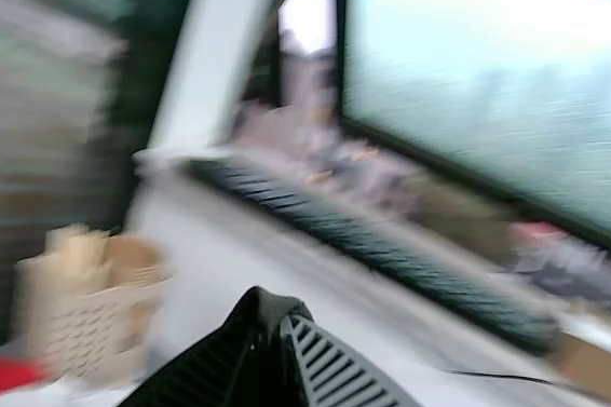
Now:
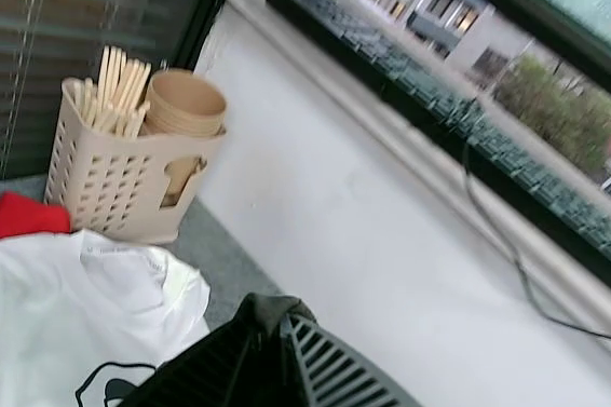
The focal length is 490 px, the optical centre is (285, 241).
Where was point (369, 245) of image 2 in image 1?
hidden
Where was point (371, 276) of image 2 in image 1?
hidden
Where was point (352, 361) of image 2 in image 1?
on the gripper
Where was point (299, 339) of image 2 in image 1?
on the gripper
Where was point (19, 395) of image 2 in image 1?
out of view
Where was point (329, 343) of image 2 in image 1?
on the gripper
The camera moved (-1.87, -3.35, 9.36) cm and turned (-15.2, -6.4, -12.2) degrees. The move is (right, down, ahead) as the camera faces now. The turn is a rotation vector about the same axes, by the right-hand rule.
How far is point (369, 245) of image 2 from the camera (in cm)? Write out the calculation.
Match in image 1: hidden, so can't triangulate
Depth ≈ 60.1 cm
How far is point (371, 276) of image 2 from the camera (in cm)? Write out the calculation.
Match in image 1: hidden, so can't triangulate
Depth ≈ 60.8 cm
